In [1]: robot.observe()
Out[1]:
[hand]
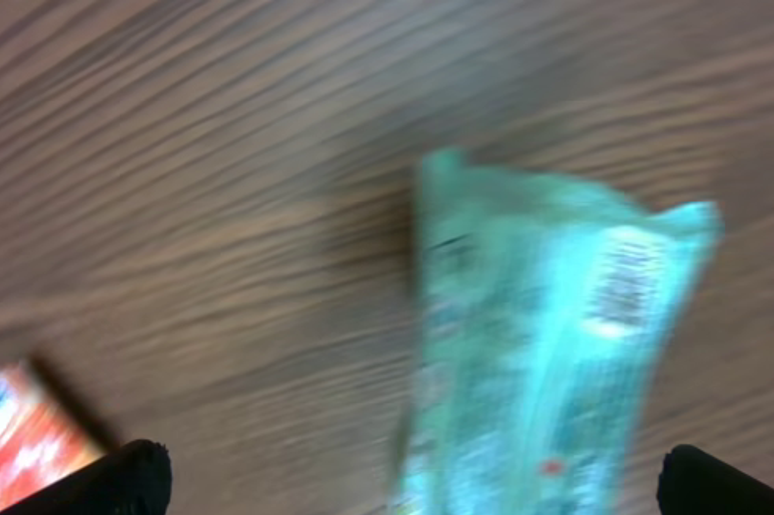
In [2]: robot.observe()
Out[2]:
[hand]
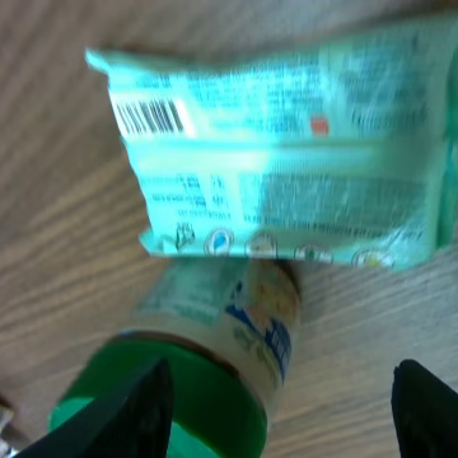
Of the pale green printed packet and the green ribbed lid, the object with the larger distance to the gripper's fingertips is the pale green printed packet.
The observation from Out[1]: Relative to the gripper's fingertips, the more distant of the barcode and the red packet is the red packet.
